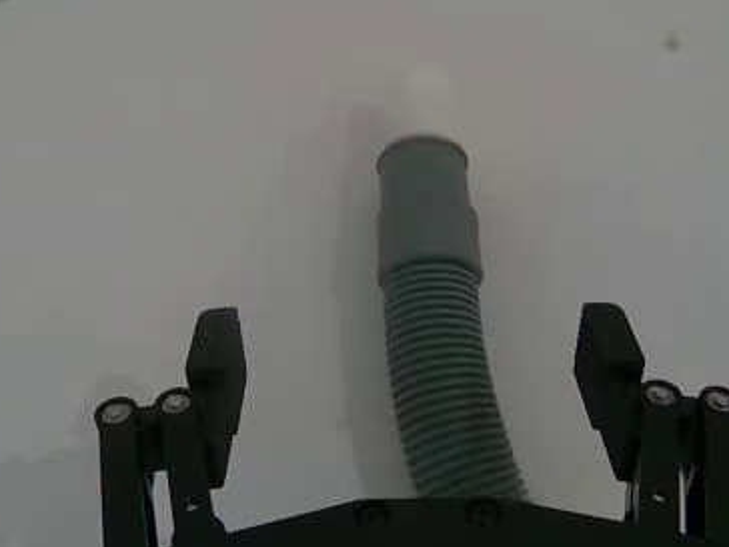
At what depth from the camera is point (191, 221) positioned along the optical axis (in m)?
0.197

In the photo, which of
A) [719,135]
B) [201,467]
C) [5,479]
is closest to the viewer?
[201,467]

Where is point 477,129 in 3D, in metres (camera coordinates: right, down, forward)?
(0.030, -0.039, 0.209)

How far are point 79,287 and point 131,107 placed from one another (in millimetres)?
53

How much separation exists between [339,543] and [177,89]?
147 millimetres

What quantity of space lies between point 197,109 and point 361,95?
45mm

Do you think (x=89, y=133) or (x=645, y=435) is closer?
(x=645, y=435)

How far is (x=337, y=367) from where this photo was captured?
7.16 inches

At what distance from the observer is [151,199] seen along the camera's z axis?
0.200 meters

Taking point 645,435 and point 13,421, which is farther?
point 13,421

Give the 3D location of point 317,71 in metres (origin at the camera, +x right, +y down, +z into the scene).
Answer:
(-0.013, -0.056, 0.218)

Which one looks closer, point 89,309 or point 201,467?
point 201,467

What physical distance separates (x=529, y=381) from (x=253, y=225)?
0.077 metres

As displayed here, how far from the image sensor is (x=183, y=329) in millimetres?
186

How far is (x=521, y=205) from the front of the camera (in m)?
0.198

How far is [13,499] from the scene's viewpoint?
16.9cm

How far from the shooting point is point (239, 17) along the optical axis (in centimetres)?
22.6

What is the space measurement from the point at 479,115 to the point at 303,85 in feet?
0.161

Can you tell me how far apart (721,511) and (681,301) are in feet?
0.253

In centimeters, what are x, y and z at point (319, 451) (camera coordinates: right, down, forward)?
(-1.0, 3.8, 17.3)

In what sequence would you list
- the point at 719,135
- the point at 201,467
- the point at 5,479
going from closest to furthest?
the point at 201,467 < the point at 5,479 < the point at 719,135

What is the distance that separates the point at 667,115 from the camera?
21.4cm

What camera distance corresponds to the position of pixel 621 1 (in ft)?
0.770
